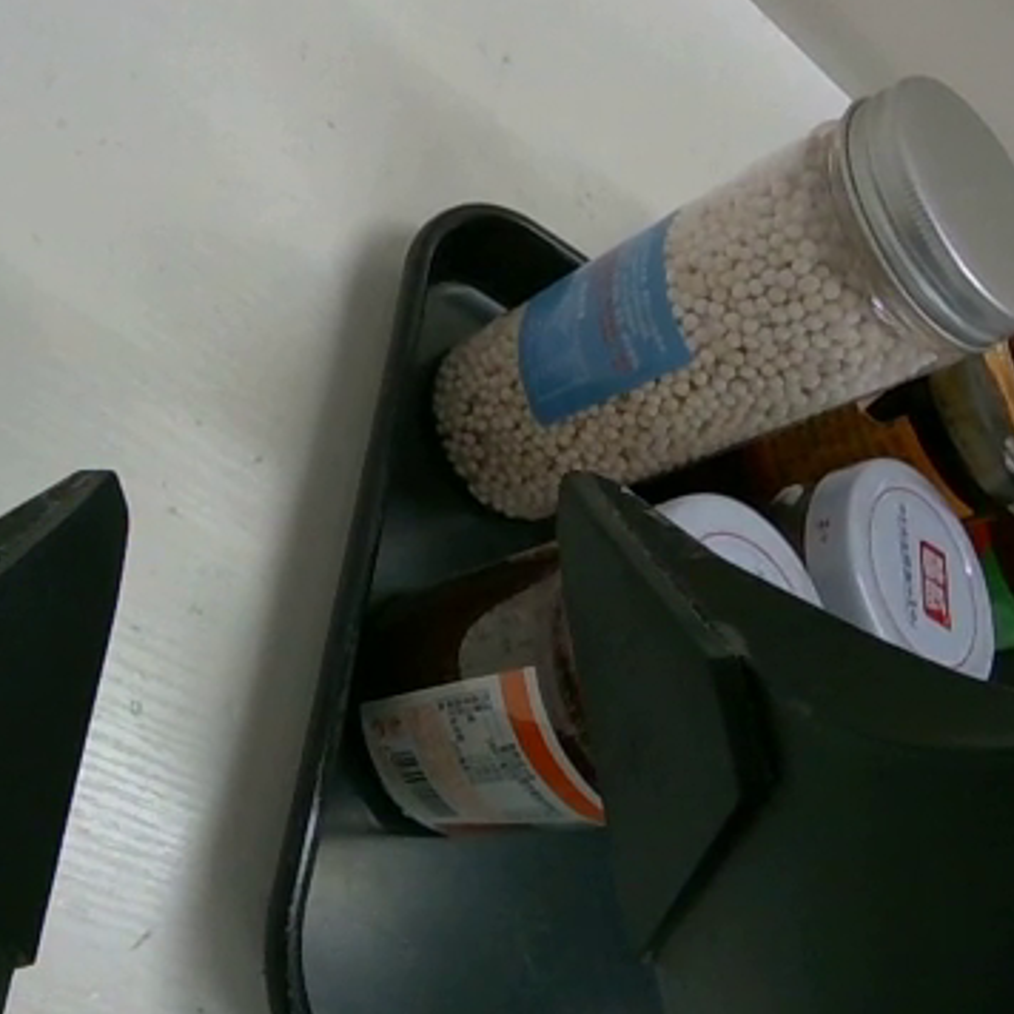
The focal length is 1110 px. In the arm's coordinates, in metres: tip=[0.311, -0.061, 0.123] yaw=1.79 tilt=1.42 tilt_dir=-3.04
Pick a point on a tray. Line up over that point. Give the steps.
Tray: at (408, 935)
Where the gripper would land: (21, 663)
Gap right in the picture ≈ 0.101 m
Gap up in the picture ≈ -0.048 m
Picture right, in the arm's axes = (cos(yaw), sin(yaw)) = (cos(1.79), sin(1.79)) = (-0.217, 0.976)
Picture up, in the arm's axes = (-sin(yaw), cos(yaw)) = (-0.976, -0.217)
Move = gap right * picture right + gap up * picture up = 0.101 * (-0.217, 0.976) + (-0.048) * (-0.976, -0.217) = (0.025, 0.109) m
Target = tip + move = (0.311, -0.061) + (0.025, 0.109) = (0.336, 0.048) m
Distance to move = sqrt(0.025^2 + 0.109^2) = 0.112 m
Lined up before moving (within 0.02 m)? 0.112 >= 0.02, so no
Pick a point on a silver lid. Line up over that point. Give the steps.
Silver lid: at (947, 209)
Where the gripper would land: (21, 663)
Gap right in the picture ≈ 0.114 m
Gap up in the picture ≈ 0.074 m
Picture right, in the arm's axes = (cos(yaw), sin(yaw)) = (cos(1.79), sin(1.79)) = (-0.217, 0.976)
Picture up, in the arm's axes = (-sin(yaw), cos(yaw)) = (-0.976, -0.217)
Move = gap right * picture right + gap up * picture up = 0.114 * (-0.217, 0.976) + 0.074 * (-0.976, -0.217) = (-0.097, 0.095) m
Target = tip + move = (0.311, -0.061) + (-0.097, 0.095) = (0.214, 0.034) m
Distance to move = sqrt((-0.097)^2 + 0.095^2) = 0.136 m
Lined up before moving (within 0.02 m)? 0.136 >= 0.02, so no
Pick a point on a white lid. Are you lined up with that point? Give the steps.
White lid: at (895, 571)
Where the gripper would land: (21, 663)
Gap right in the picture ≈ 0.169 m
Gap up in the picture ≈ 0.027 m
Picture right, in the arm's axes = (cos(yaw), sin(yaw)) = (cos(1.79), sin(1.79)) = (-0.217, 0.976)
Picture up, in the arm's axes = (-sin(yaw), cos(yaw)) = (-0.976, -0.217)
Move = gap right * picture right + gap up * picture up = 0.169 * (-0.217, 0.976) + 0.027 * (-0.976, -0.217) = (-0.063, 0.159) m
Target = tip + move = (0.311, -0.061) + (-0.063, 0.159) = (0.248, 0.098) m
Distance to move = sqrt((-0.063)^2 + 0.159^2) = 0.171 m
Lined up (within 0.02 m)? 0.171 >= 0.02, so no
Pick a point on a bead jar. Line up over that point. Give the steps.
Bead jar: at (878, 252)
Where the gripper would land: (21, 663)
Gap right in the picture ≈ 0.106 m
Gap up in the picture ≈ 0.068 m
Picture right, in the arm's axes = (cos(yaw), sin(yaw)) = (cos(1.79), sin(1.79)) = (-0.217, 0.976)
Picture up, in the arm's axes = (-sin(yaw), cos(yaw)) = (-0.976, -0.217)
Move = gap right * picture right + gap up * picture up = 0.106 * (-0.217, 0.976) + 0.068 * (-0.976, -0.217) = (-0.089, 0.089) m
Target = tip + move = (0.311, -0.061) + (-0.089, 0.089) = (0.222, 0.028) m
Distance to move = sqrt((-0.089)^2 + 0.089^2) = 0.126 m
Lined up before moving (within 0.02 m)? 0.126 >= 0.02, so no
